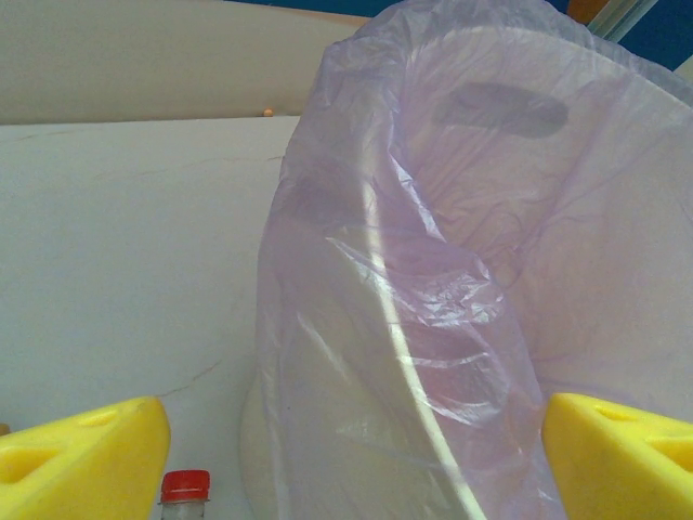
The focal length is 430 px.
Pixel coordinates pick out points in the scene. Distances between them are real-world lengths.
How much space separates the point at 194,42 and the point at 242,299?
0.874 ft

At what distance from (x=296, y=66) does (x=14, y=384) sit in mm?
423

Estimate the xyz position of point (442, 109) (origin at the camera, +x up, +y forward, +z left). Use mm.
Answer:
(73, 206, -46)

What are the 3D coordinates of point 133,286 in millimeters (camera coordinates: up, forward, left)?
(-23, 364, 183)

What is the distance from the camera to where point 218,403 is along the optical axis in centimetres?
34.2

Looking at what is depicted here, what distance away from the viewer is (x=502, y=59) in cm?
19.6

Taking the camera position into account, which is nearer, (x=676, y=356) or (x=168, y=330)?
(x=676, y=356)

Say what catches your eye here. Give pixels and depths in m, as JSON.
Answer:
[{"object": "red cap", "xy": [184, 485], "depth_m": 0.275}]

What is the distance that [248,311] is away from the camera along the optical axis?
0.391m

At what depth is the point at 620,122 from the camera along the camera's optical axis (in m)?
0.222

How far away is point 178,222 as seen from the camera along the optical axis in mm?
410

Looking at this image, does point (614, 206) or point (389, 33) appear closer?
point (389, 33)

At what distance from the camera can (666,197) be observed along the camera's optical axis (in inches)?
9.29

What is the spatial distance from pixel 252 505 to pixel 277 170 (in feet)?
1.099

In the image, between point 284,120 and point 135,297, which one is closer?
point 135,297

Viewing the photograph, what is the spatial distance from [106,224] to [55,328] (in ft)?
0.334

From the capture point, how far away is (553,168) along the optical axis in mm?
249

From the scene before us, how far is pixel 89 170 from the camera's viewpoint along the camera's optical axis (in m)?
0.402
